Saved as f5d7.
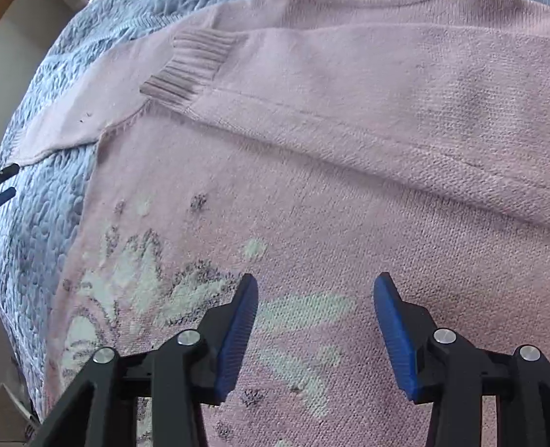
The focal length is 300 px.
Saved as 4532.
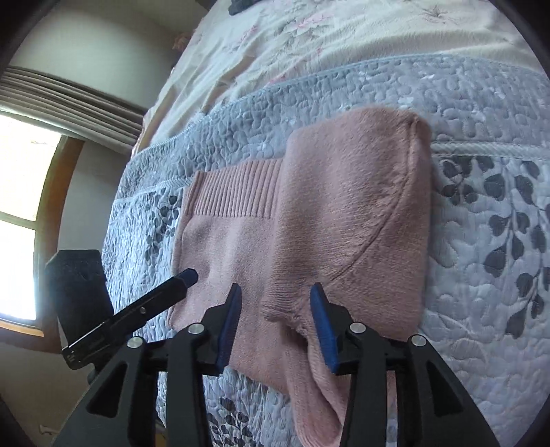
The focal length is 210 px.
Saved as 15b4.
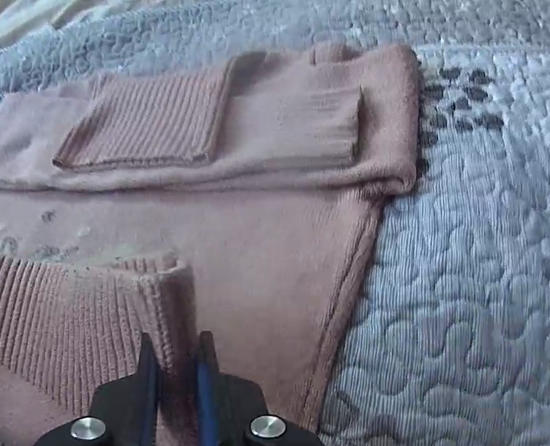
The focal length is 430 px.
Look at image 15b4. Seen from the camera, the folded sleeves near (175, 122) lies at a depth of 39.1 cm.
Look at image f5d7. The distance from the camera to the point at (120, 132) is 26.3 cm.
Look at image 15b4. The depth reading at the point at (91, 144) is 40.6 cm.
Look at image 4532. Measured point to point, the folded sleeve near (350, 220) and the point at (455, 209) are 11.4 cm apart.
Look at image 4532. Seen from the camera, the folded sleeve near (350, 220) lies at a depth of 14.0 cm.
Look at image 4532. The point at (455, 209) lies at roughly 13.9 cm from the camera.
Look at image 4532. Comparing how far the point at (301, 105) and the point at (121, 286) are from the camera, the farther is the point at (121, 286).
